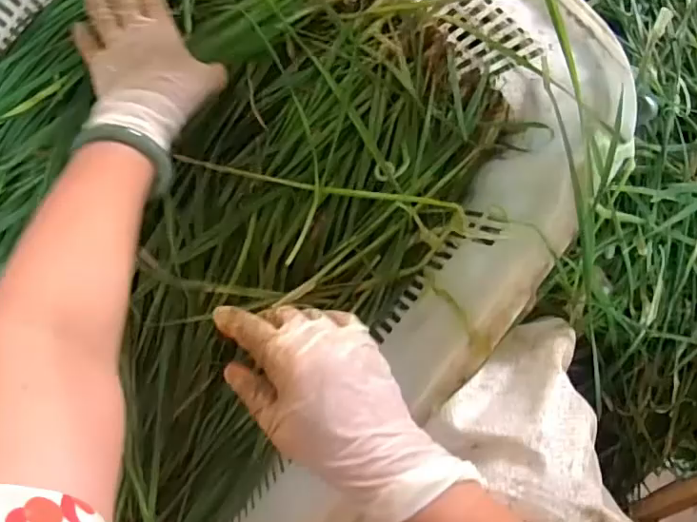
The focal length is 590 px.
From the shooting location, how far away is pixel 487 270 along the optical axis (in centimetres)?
38.7

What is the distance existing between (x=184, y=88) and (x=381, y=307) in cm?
23.7

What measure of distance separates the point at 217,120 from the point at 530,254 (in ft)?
0.869

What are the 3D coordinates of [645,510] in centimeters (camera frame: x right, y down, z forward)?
(34.3, 27.2, 55.6)

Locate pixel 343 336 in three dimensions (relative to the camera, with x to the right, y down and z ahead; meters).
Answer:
(-0.002, 0.040, 0.310)

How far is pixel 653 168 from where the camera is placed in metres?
0.463

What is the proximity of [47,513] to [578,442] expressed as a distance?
0.278 m

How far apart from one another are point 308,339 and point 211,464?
25.5cm

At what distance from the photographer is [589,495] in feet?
0.979

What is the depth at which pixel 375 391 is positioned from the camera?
294 mm

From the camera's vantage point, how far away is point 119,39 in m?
0.386

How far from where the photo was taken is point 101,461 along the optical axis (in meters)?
0.229

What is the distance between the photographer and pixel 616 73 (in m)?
0.365

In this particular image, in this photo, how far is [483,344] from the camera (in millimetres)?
365

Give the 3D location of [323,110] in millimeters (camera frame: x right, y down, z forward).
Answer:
(-18, -119, 450)

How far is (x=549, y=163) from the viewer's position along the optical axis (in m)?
0.410

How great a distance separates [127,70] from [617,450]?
1.994 ft
